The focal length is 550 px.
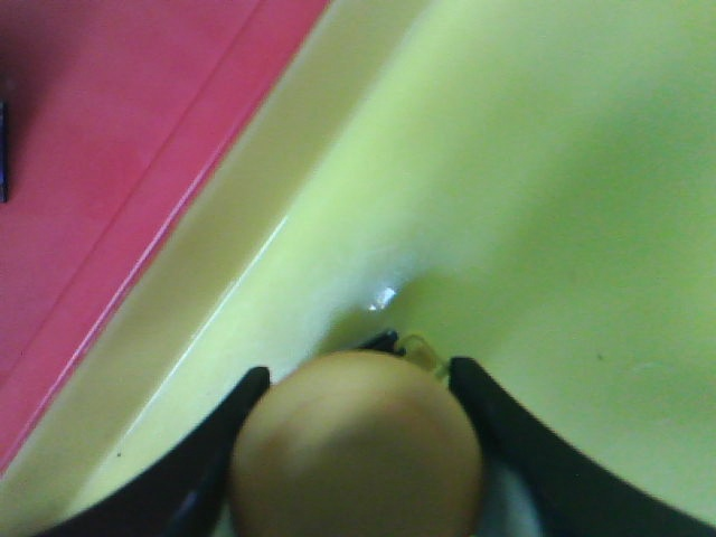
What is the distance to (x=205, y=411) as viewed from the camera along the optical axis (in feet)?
0.520

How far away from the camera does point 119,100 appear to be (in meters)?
0.165

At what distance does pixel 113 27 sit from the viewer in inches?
6.52

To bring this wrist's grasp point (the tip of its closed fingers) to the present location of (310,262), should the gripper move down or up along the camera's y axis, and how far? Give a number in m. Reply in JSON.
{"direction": "up", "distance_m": 0.030}

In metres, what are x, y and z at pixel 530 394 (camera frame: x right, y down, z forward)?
(0.043, 0.035, 0.140)

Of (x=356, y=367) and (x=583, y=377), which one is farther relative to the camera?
(x=583, y=377)

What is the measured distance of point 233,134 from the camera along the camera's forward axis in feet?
0.497

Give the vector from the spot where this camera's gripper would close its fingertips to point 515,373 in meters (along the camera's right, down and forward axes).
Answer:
(0.039, -0.002, 0.024)

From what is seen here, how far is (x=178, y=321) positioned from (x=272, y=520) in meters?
0.089

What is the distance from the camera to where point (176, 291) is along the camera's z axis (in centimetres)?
15.4

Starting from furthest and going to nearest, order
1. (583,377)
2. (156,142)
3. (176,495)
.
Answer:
1. (156,142)
2. (583,377)
3. (176,495)

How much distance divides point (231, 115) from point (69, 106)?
0.180 ft

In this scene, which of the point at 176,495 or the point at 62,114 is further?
the point at 62,114

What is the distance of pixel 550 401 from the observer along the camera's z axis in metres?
0.139

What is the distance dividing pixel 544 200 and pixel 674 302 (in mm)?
40

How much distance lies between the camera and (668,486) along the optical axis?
13.4 centimetres

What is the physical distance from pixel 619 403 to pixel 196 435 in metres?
0.104

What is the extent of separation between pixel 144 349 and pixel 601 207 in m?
0.129

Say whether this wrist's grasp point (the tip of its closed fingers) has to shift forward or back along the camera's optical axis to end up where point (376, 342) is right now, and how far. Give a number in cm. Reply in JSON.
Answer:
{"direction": "forward", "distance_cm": 3.1}

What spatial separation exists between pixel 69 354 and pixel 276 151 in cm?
8.4

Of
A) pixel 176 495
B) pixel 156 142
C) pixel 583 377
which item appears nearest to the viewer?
pixel 176 495

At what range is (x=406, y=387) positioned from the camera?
87mm

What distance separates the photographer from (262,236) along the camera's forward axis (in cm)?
15.4

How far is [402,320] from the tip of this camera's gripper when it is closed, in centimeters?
3.5

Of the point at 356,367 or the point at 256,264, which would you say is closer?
the point at 356,367

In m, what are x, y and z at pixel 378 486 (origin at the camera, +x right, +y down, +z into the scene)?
(0.002, 0.033, 0.080)

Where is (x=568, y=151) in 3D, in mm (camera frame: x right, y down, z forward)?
(52, -27, 140)
